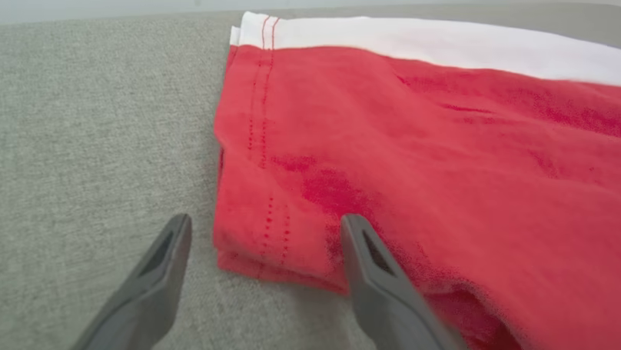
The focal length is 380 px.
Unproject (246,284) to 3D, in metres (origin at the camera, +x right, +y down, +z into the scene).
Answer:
(-0.018, 0.030, 0.101)

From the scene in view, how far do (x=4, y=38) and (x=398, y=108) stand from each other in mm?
174

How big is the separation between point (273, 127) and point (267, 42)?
62 mm

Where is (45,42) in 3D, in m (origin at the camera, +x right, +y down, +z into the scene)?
(-0.120, -0.060, 0.156)

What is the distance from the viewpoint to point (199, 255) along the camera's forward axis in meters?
0.103

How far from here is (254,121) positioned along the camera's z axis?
13.2 cm

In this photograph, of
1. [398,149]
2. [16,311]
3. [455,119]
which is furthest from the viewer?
[455,119]

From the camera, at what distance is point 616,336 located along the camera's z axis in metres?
0.102

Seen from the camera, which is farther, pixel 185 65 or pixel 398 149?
pixel 185 65

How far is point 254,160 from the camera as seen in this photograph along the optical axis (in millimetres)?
120

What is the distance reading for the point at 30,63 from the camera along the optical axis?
0.143 meters

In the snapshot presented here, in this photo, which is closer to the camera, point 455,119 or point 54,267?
point 54,267

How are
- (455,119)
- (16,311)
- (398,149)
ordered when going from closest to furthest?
1. (16,311)
2. (398,149)
3. (455,119)

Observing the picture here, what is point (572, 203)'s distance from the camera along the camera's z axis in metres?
0.126

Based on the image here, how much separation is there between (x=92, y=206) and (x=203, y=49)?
0.101m

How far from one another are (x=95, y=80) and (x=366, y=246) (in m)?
0.127

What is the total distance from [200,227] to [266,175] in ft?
0.084

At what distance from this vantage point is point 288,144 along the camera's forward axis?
4.96 inches

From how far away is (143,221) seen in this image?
0.343 ft

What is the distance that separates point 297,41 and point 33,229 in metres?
0.135

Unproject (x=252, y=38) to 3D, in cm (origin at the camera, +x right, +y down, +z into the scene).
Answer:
(-2.7, -6.3, 17.5)

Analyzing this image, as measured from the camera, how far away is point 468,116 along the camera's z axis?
15.5 cm

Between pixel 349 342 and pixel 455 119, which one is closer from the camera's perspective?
pixel 349 342
